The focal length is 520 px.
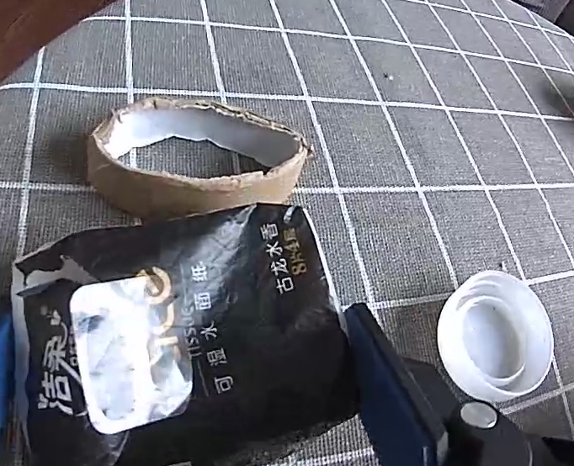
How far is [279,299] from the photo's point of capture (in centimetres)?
11.5

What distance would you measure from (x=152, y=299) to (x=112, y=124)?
0.181 ft

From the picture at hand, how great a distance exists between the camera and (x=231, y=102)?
0.175m

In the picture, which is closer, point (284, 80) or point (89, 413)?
point (89, 413)

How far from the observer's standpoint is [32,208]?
131 millimetres

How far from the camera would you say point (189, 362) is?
102 millimetres

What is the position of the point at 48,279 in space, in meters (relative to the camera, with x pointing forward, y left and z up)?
(0.097, 0.048, -0.010)

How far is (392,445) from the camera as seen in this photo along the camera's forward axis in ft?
0.293

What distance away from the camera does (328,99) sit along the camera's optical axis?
0.191m

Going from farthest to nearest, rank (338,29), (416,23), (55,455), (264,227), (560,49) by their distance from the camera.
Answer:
(560,49)
(416,23)
(338,29)
(264,227)
(55,455)

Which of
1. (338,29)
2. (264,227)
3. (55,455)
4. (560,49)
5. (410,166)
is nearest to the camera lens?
(55,455)

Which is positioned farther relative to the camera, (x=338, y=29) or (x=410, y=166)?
(x=338, y=29)

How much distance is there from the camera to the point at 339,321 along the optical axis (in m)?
0.117

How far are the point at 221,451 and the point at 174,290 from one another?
0.035 metres

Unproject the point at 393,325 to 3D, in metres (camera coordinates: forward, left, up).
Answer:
(0.148, -0.032, -0.027)

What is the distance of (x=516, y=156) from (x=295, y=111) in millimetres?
102

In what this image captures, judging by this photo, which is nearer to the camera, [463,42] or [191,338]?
[191,338]

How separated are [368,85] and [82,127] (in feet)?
0.375

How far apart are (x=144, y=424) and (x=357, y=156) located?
0.119 m

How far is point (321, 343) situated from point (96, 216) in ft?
0.234

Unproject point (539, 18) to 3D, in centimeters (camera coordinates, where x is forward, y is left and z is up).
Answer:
(30.4, -18.1, 13.8)

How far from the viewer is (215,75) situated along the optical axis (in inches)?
7.08

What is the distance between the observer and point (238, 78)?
0.600 feet
